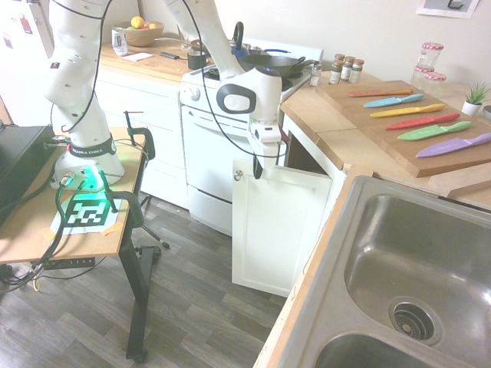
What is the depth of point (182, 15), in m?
0.682
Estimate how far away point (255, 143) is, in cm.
92.7
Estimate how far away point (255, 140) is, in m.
0.925
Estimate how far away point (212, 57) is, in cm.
84.9
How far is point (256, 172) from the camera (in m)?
0.982
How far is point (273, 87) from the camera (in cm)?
78.9
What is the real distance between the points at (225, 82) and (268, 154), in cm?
22.6
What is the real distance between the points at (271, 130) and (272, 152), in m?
0.062
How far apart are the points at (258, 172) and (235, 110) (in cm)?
24.5
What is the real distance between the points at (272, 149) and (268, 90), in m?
0.158
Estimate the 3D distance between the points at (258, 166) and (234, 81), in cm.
28.3
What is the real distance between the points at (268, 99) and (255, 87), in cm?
4.6
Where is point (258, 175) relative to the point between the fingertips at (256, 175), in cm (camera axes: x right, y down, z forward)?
0.7, 0.0, -1.0
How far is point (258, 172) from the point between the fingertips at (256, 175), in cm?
2.7
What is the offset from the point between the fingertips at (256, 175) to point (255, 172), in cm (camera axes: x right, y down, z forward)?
-0.3, -1.2, -2.7
